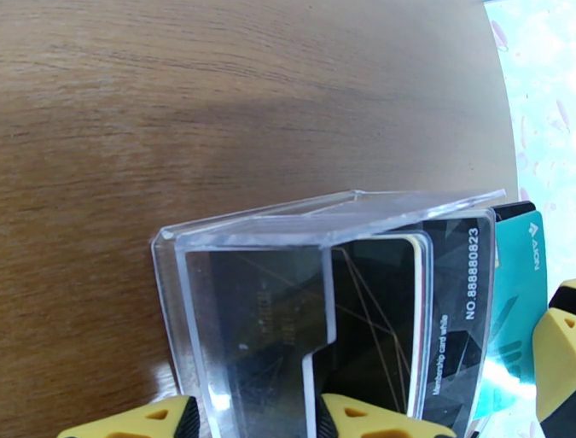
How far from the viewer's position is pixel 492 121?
0.357 m

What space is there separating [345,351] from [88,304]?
0.065 m

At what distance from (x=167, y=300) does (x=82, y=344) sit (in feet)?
0.091

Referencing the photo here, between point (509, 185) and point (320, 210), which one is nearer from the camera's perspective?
point (320, 210)

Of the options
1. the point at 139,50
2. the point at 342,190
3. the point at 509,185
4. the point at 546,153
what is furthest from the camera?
the point at 546,153

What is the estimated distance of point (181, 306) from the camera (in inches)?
3.69

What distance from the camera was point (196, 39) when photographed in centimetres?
9.8

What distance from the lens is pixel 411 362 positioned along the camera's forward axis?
7.5 cm

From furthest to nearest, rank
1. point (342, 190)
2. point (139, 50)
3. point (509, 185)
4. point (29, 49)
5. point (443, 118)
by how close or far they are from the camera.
point (509, 185) > point (443, 118) > point (342, 190) > point (139, 50) > point (29, 49)

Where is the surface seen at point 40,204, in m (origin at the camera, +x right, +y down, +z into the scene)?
(-0.058, -0.004, 0.070)

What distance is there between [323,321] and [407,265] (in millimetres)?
22

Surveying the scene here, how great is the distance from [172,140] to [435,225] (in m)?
0.075

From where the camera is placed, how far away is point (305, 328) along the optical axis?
7.6 cm

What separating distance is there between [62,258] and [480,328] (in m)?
0.115

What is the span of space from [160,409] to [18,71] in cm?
9.1

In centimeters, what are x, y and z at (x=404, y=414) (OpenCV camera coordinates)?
(3.0, 4.8, 7.6)

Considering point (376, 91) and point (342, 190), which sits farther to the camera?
point (376, 91)

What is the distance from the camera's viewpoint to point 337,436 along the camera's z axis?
2.57 inches

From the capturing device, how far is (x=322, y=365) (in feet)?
0.263

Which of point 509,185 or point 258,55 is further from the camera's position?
point 509,185

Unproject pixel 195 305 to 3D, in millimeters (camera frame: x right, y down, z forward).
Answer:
(-24, 23, 91)

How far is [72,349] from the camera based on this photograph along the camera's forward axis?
0.245ft

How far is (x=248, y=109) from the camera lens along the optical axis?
0.370 ft
